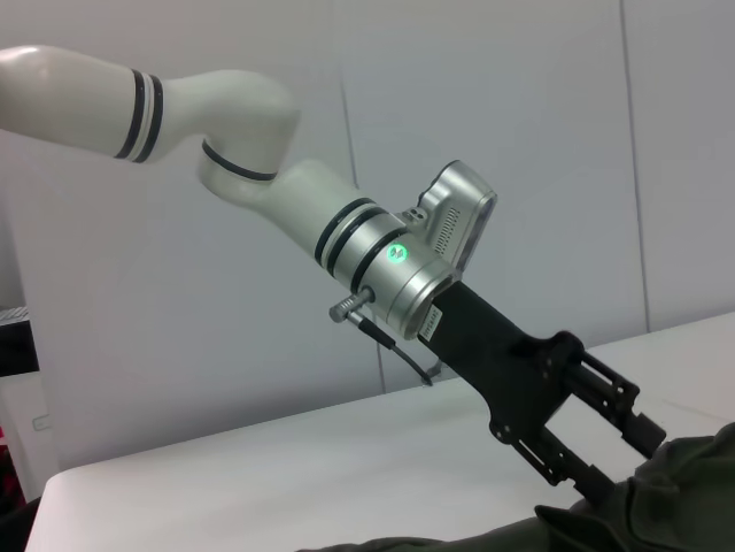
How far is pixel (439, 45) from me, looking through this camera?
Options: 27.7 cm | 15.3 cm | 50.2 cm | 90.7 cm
90.7 cm

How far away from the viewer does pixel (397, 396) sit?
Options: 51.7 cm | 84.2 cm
84.2 cm

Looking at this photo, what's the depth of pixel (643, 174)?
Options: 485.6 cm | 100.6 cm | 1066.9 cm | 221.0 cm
100.6 cm

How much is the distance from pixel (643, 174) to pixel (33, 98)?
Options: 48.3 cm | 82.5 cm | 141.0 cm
82.5 cm

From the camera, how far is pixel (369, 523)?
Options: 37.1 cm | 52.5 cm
52.5 cm

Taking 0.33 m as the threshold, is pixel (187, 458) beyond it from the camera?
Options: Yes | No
Yes

